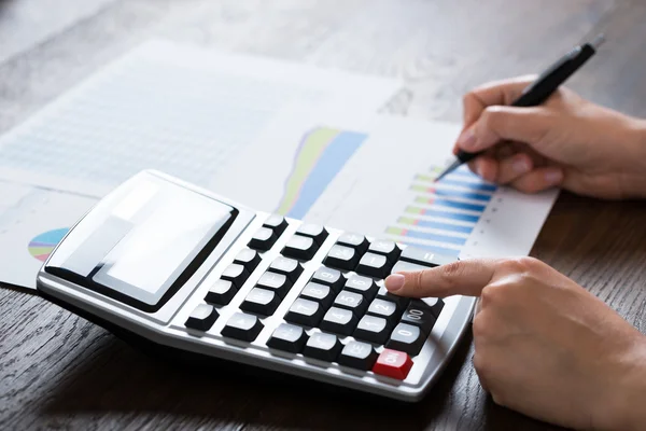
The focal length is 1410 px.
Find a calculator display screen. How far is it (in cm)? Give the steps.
Location: (144, 240)
Edge pixels: (65, 270), (230, 206)
Span in pixels = √((230 − 65)² + (270 − 206)²) = 177 px
Physical span ≈ 7.8 cm
Depth = focal length × physical span ÷ span in pixels = 1410 × 7.8 ÷ 177 = 62.1 cm
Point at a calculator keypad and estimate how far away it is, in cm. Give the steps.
Location: (325, 297)
Edge pixels: (218, 280), (437, 317)
Span in pixels = √((437 − 218)² + (317 − 280)²) = 222 px
Physical span ≈ 9.3 cm
Depth = focal length × physical span ÷ span in pixels = 1410 × 9.3 ÷ 222 = 59.1 cm
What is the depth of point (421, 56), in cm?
86.3
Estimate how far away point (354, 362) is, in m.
0.56
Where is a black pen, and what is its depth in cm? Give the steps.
Location: (541, 88)
Edge pixels: (435, 179), (601, 35)
Span in pixels = √((601 − 435)² + (179 − 35)²) = 220 px
Physical span ≈ 11.5 cm
Depth = focal length × physical span ÷ span in pixels = 1410 × 11.5 ÷ 220 = 73.7 cm
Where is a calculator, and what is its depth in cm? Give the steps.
Location: (253, 287)
Edge pixels: (62, 241), (460, 338)
Span in pixels = √((460 − 62)² + (338 − 241)²) = 410 px
Physical span ≈ 17.2 cm
Depth = focal length × physical span ÷ span in pixels = 1410 × 17.2 ÷ 410 = 59.2 cm
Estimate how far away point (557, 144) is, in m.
0.72
